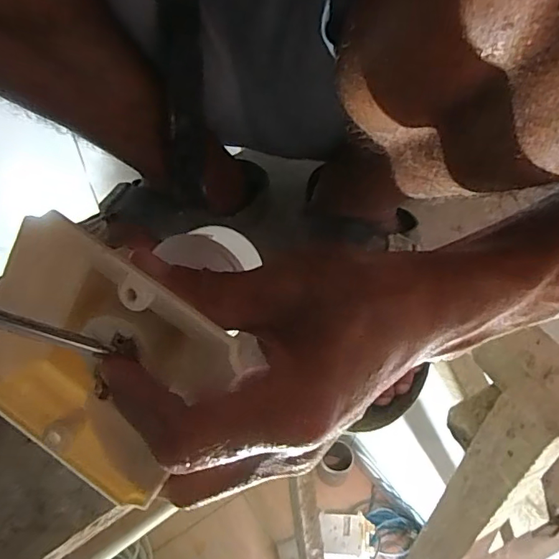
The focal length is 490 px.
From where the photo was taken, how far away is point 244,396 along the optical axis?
151 millimetres

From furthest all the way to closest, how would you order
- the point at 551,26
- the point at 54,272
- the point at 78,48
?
the point at 78,48, the point at 54,272, the point at 551,26

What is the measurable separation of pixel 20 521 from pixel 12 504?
0.013m

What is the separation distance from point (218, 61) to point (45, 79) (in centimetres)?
11.0

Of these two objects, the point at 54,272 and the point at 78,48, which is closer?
the point at 54,272

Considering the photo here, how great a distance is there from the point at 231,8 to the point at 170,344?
222 mm

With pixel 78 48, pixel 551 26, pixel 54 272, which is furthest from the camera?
pixel 78 48

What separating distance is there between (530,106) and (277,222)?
12.96 inches

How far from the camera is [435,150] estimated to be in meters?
0.215

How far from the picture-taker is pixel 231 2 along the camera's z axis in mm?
292

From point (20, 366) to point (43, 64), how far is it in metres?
0.170

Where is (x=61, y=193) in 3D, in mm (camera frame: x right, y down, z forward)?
(-436, -167, 943)

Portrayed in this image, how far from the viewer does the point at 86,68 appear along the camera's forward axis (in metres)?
0.276

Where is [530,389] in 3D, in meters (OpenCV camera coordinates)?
(0.220, 0.100, 0.457)

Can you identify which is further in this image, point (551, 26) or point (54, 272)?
point (54, 272)

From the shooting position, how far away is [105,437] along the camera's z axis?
0.185 m

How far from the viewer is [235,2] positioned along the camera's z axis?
291 millimetres

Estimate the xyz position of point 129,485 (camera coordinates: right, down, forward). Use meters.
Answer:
(-0.058, 0.079, 0.179)

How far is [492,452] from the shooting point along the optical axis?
0.485 m

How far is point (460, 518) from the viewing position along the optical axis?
0.557 meters

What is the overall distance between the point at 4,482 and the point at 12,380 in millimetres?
156

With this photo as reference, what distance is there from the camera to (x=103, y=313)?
0.575ft
